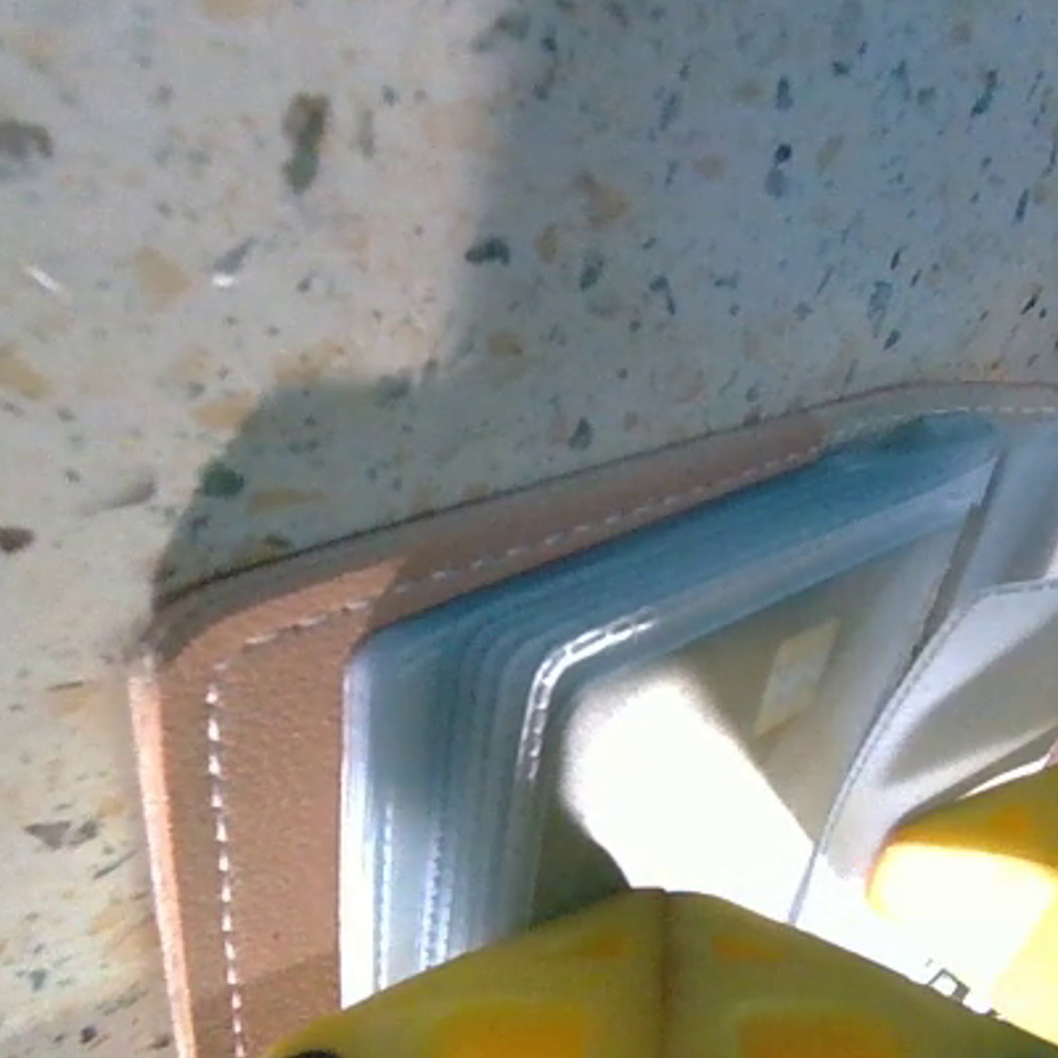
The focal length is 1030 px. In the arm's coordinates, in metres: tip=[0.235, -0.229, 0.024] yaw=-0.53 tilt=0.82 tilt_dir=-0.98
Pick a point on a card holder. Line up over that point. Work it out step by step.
Card holder: at (239, 704)
Spot straight below the gripper: (548, 832)
Gap right in the picture ≈ -0.021 m
Gap up in the picture ≈ 0.042 m
Picture right, in the arm's axes = (cos(yaw), sin(yaw)) = (cos(-0.53), sin(-0.53)) = (0.863, -0.506)
Picture up, in the arm's axes = (-sin(yaw), cos(yaw)) = (0.506, 0.863)
Move = gap right · picture right + gap up · picture up = -0.021 · (0.863, -0.506) + 0.042 · (0.506, 0.863) = (0.003, 0.047) m
Target = tip + move = (0.235, -0.229) + (0.003, 0.047) = (0.238, -0.182) m
Length of the move = √(0.003² + 0.047²) = 0.047 m
Lined up already (within 0.02 m)? 0.047 ≥ 0.02, so no
